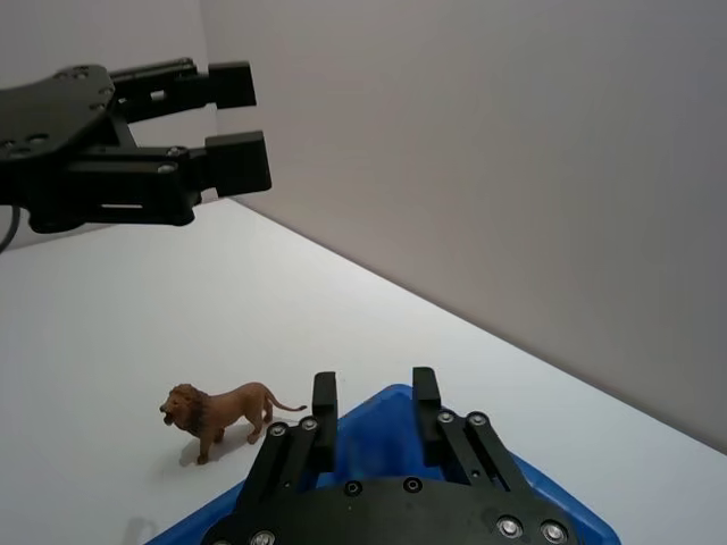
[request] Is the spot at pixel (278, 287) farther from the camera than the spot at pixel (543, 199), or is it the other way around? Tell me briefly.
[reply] I think the spot at pixel (278, 287).
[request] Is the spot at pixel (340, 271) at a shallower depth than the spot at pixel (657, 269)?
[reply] No
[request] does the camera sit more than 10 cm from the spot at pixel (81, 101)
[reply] Yes
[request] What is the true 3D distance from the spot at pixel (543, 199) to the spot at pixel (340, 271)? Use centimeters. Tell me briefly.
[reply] It comes to 31 cm.
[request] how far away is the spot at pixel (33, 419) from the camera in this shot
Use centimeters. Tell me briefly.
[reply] Approximately 44 cm.
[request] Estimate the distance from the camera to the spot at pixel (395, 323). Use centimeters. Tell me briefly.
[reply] It's 55 cm away.
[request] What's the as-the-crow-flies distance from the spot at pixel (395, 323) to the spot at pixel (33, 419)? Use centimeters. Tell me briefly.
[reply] Best guess: 39 cm.
